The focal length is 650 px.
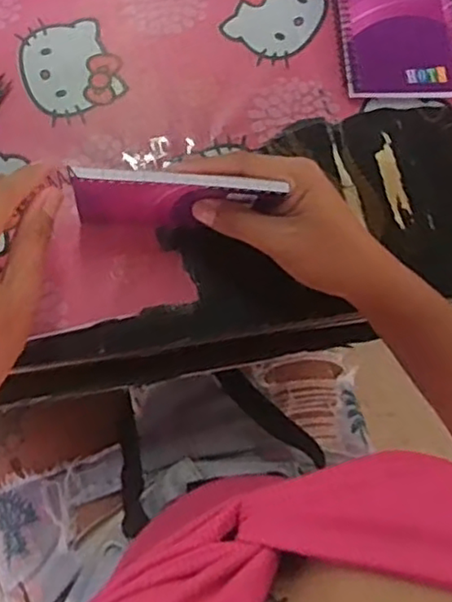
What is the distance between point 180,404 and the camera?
2.159 feet

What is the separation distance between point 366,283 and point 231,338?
0.327ft

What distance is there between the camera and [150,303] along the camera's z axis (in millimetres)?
454

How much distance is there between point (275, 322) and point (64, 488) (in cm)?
25.5

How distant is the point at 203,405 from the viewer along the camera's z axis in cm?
65.3

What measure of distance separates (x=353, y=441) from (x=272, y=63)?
0.347 metres

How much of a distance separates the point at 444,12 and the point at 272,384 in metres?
0.348

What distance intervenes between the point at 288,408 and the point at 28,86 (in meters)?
0.358

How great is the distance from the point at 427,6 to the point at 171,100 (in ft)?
0.709

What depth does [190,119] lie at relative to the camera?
47.5 centimetres

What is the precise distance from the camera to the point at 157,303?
454mm

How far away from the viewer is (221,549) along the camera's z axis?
31.4cm

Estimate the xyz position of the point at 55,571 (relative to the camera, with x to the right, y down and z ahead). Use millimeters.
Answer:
(-139, 206, 570)

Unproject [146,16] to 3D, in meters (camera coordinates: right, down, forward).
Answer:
(-0.062, -0.225, 0.480)

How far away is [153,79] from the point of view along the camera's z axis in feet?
1.556

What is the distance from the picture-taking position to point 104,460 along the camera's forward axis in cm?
59.9

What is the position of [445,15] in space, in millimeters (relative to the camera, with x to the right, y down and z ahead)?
(174, -226, 499)

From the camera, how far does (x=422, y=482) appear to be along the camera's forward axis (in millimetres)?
315
